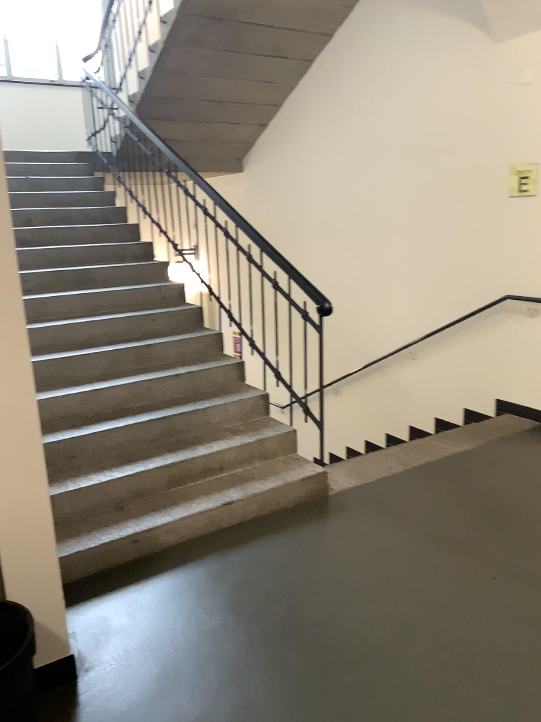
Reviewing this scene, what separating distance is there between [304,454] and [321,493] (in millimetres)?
321

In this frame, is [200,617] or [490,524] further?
[490,524]

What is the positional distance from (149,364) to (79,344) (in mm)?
458

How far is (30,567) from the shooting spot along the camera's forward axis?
6.24 feet

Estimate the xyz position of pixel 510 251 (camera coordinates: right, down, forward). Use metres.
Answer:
(1.71, -0.72, 4.25)

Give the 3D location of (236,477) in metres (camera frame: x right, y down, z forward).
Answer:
(-0.18, 0.67, 3.23)

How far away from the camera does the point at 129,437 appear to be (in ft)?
10.8

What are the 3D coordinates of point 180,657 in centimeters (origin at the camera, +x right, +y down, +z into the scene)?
(-31, 106, 210)

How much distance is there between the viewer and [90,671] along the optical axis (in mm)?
2047

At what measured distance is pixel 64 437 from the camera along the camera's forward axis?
10.4 ft

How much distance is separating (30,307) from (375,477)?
2480mm

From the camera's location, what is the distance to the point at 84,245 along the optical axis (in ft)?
15.6

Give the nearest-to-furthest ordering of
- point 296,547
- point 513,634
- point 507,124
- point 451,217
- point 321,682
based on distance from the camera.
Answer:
point 321,682 → point 513,634 → point 296,547 → point 507,124 → point 451,217

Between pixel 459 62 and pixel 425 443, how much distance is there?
2776 mm

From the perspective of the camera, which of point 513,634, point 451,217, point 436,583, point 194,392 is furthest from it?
point 451,217

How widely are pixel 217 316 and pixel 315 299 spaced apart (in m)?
1.34

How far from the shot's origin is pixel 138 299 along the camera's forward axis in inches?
173

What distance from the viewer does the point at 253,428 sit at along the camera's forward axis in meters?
3.56

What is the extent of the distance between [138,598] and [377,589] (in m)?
0.98

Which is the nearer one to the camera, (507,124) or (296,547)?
(296,547)

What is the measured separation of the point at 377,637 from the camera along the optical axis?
7.11ft

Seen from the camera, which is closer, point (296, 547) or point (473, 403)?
point (296, 547)

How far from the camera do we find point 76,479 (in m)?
2.97
